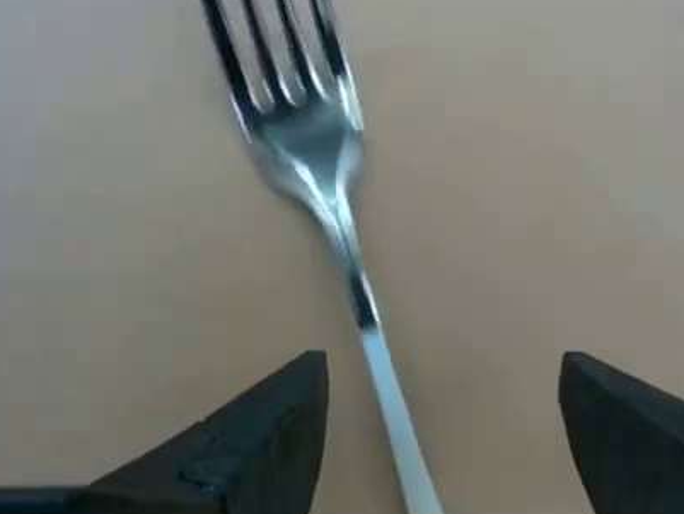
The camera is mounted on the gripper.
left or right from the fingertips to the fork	left
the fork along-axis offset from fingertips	3cm
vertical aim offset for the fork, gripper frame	up: 4cm
